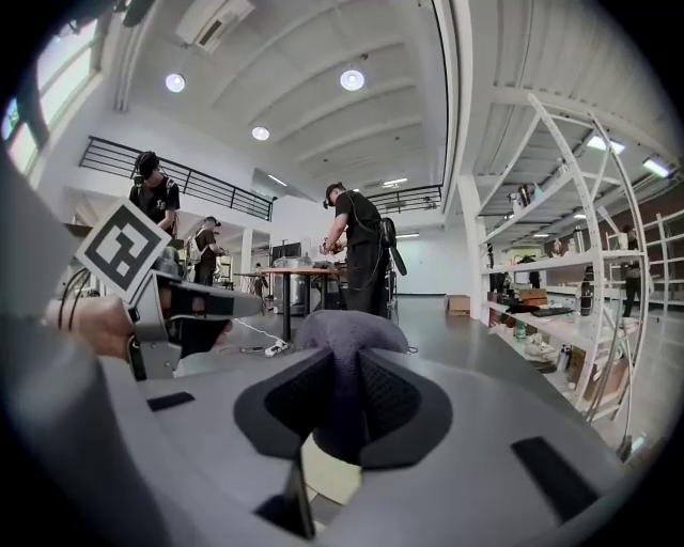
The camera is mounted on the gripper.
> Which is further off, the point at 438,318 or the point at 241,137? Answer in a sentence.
In this photo, of the point at 438,318 and the point at 241,137, the more distant one is the point at 241,137.
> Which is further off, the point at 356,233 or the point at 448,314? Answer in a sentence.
In this photo, of the point at 356,233 and the point at 448,314, the more distant one is the point at 448,314.
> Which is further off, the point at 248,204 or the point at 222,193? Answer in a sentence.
In this photo, of the point at 248,204 and the point at 222,193, the more distant one is the point at 248,204.
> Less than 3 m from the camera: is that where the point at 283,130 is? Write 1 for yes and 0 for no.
0
